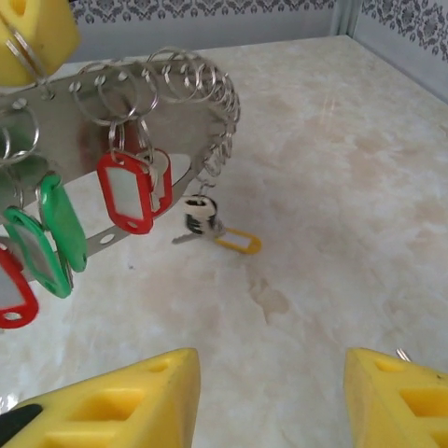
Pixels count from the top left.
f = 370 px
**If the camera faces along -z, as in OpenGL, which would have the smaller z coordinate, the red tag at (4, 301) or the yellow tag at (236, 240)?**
The yellow tag.

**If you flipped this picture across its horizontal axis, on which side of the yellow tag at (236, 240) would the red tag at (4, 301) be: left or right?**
Left.

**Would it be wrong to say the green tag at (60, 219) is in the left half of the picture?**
No.

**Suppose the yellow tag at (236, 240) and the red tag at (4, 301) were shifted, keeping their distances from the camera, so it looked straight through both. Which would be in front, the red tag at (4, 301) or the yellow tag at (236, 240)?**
The red tag.

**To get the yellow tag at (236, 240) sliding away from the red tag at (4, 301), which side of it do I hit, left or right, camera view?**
Left.

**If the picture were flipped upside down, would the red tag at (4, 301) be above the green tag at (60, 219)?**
Yes.

